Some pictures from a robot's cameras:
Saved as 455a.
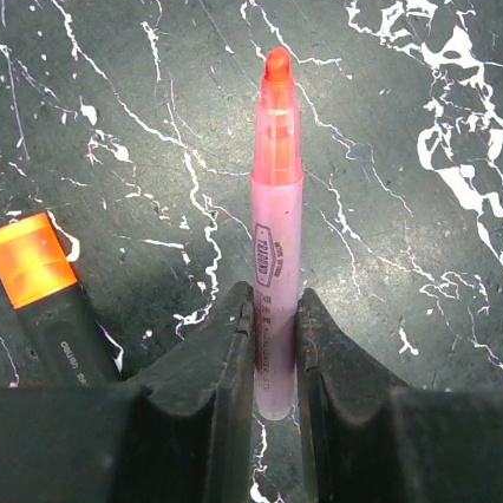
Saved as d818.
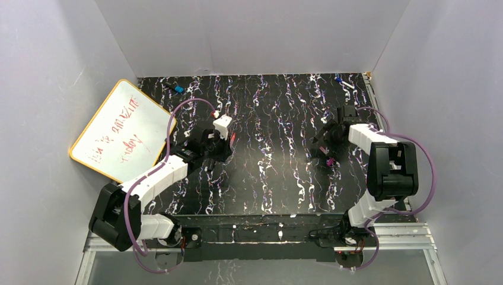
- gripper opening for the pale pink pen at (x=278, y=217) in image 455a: 1.1 centimetres
